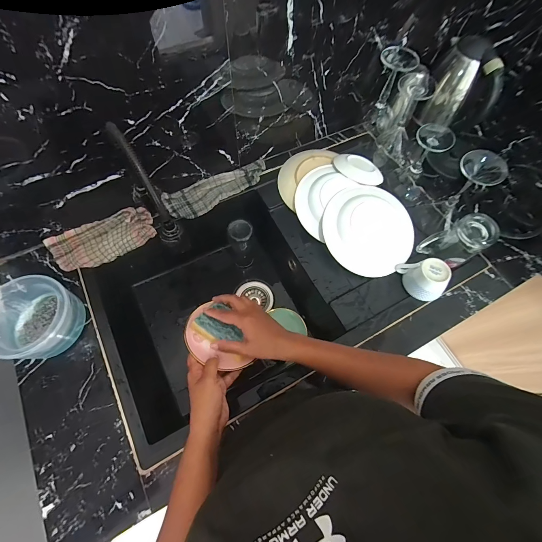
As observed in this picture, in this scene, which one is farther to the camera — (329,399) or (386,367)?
(386,367)

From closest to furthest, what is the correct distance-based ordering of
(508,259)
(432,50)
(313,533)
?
(313,533) < (508,259) < (432,50)

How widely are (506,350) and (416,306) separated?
0.702 meters

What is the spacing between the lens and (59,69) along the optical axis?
41.4 cm

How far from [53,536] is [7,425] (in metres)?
0.242

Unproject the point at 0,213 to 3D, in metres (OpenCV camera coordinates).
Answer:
(-0.527, -0.112, 0.552)

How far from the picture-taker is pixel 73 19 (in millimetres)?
380

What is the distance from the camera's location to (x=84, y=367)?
1.826 ft

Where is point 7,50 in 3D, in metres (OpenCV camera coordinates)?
(-0.345, -0.289, 0.371)

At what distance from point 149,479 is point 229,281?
535 mm

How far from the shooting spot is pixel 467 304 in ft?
2.091

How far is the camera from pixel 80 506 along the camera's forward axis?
1.547ft

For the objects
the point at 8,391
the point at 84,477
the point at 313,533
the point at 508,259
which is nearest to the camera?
the point at 313,533

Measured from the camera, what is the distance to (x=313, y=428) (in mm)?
279

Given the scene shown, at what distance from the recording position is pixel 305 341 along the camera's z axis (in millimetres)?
441

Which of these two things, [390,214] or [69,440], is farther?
[390,214]

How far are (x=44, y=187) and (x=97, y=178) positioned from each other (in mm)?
93

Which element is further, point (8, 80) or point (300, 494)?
point (8, 80)

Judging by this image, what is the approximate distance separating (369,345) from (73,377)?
59.1cm

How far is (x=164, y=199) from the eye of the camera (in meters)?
0.703

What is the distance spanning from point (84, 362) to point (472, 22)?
1247 millimetres

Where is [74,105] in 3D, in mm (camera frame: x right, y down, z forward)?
(-319, -270, 461)

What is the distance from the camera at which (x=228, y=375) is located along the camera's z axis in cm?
46.2
